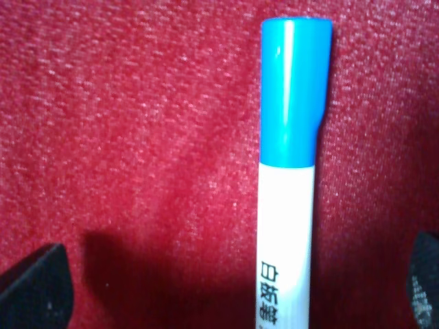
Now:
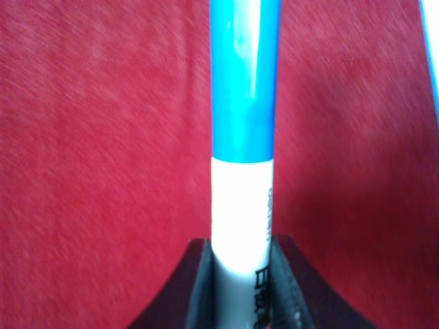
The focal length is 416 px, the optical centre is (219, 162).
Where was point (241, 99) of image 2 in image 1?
moved
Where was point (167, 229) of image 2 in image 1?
out of view
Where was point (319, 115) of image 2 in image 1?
out of view
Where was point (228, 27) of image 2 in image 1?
moved
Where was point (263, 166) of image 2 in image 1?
moved
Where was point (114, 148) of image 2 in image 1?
out of view
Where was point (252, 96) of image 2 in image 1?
moved
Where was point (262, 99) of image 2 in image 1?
moved
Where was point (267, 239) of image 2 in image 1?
on the gripper
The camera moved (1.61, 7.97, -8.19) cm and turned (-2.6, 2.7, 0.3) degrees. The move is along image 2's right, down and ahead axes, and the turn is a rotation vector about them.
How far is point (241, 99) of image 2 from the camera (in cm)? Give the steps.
In image 1: it moved, so can't triangulate
Depth by eye ≈ 9.2 cm
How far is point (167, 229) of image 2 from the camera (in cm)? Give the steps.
In image 1: out of view, so can't triangulate
Depth by eye ≈ 24.8 cm
